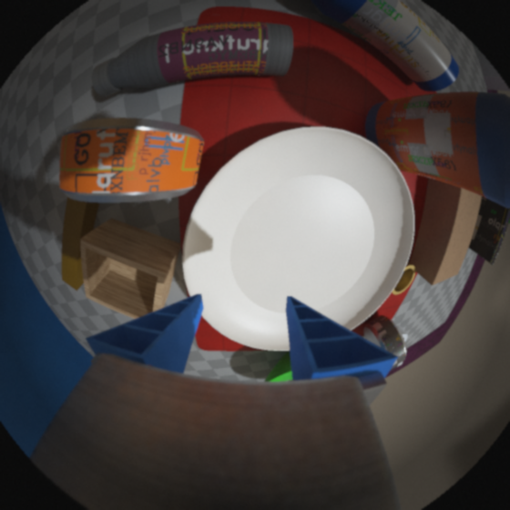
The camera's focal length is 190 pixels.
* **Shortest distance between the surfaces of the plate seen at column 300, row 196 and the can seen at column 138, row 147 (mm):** 7
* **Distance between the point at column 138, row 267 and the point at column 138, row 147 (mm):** 83
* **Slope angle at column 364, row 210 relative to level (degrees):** 1
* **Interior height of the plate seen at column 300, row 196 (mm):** 27
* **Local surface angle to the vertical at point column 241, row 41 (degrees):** 69
